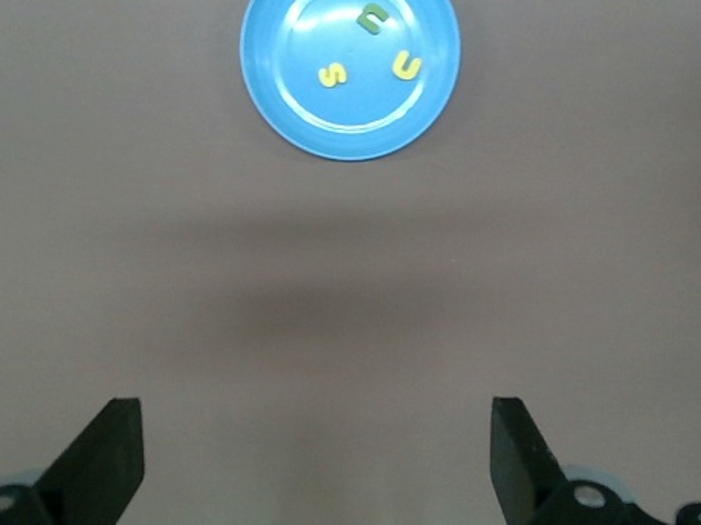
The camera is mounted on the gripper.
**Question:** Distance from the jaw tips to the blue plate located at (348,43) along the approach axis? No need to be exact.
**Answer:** approximately 400 mm

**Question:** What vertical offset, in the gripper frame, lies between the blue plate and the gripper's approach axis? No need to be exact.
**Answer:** 161 mm up

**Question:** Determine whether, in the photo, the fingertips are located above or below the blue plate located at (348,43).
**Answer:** below

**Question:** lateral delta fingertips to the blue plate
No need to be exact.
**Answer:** 3 mm right

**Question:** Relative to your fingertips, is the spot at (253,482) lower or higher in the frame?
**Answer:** lower

